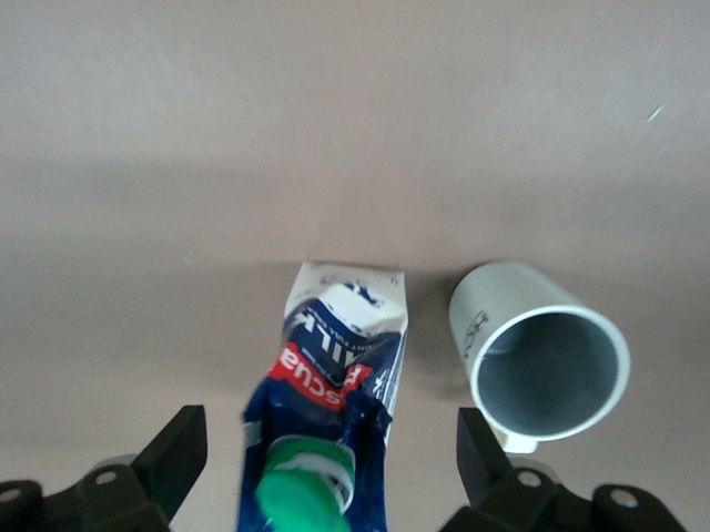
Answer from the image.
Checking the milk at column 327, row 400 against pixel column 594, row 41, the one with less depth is the milk at column 327, row 400.
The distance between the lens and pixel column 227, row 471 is 37.5 cm.
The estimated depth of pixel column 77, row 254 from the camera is 32.2 cm.
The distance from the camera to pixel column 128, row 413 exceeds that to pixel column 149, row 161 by 6.3 cm.
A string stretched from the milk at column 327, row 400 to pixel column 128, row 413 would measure 27.4 cm.
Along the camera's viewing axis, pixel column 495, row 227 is 30.2 cm out.
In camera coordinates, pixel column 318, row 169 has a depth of 29.5 cm.
